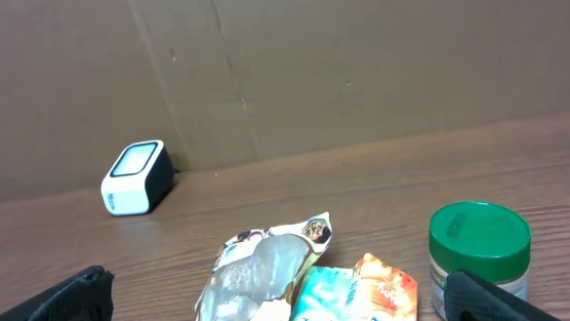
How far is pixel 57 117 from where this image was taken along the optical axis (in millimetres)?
684

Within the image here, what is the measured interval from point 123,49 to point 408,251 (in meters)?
0.572

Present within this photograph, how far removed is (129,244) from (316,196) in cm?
28.2

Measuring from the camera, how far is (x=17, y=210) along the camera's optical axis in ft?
2.341

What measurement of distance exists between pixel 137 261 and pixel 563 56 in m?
0.704

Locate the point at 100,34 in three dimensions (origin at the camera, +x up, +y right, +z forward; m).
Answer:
(0.225, -0.328, 0.591)

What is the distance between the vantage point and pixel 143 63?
604mm

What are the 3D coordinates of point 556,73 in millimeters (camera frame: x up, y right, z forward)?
(140, 435, 527)

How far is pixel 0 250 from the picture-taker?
562 mm

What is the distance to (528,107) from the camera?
55.4 cm

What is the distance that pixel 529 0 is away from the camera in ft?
1.602

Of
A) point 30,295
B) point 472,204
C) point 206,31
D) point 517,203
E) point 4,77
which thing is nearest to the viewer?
point 472,204

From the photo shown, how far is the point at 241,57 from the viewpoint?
1.894ft

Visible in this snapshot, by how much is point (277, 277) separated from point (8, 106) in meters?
0.726

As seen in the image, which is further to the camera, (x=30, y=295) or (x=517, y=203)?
(x=30, y=295)

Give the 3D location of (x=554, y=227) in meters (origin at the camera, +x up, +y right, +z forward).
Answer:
(-0.067, 0.272, 0.331)

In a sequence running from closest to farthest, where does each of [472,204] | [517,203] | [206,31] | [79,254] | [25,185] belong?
[472,204], [517,203], [79,254], [206,31], [25,185]

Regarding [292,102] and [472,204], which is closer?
[472,204]

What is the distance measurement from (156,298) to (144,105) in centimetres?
40.0

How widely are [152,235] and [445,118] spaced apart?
520 mm

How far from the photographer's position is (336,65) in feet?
1.845

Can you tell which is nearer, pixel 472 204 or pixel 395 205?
pixel 472 204

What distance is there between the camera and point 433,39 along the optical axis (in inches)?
20.74
